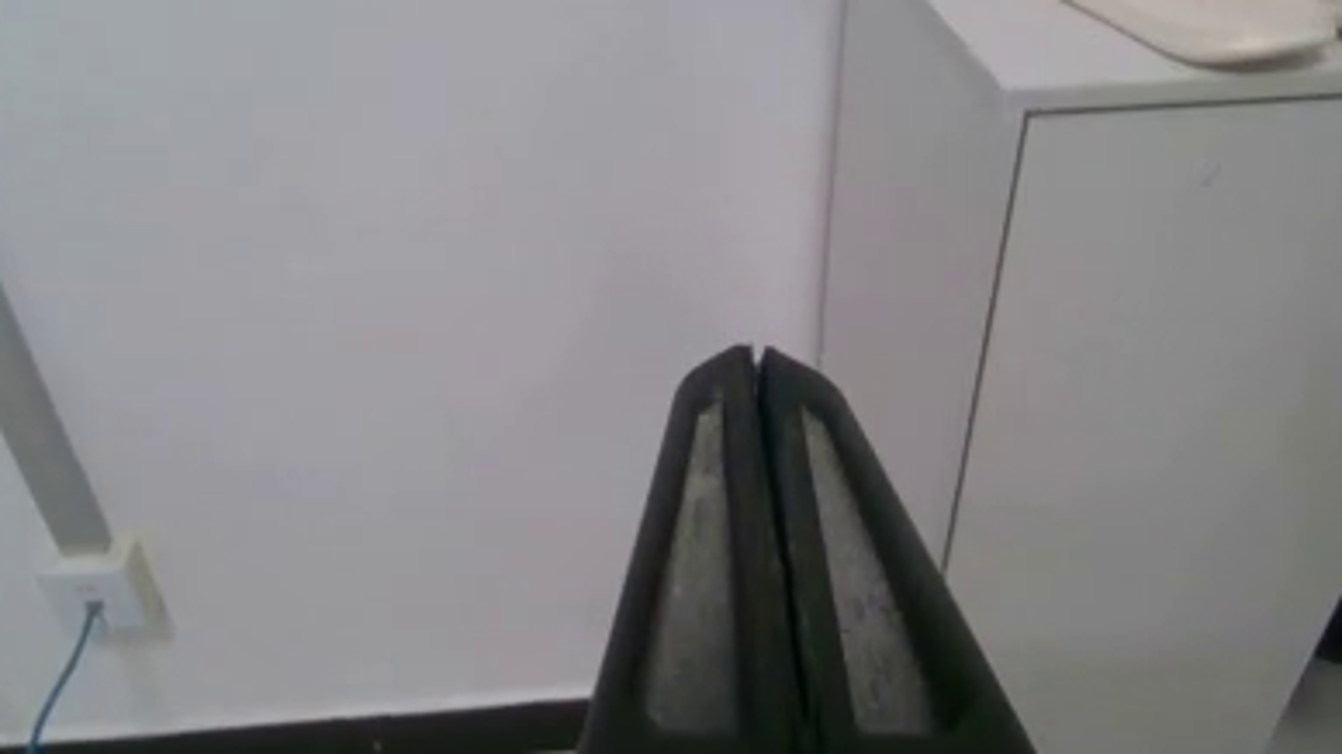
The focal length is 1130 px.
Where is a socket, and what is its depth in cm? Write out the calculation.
Pixel: (102, 579)
Edge pixels: (56, 618), (153, 581)
Span in pixels = √((153 − 56)² + (618 − 581)²) = 104 px
Actual span ≈ 9.2 cm
Depth = focal length × actual span / span in pixels = 1130 × 9.2 / 104 = 100.0 cm
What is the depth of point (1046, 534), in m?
0.66
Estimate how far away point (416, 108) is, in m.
0.78
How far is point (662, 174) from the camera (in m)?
0.83
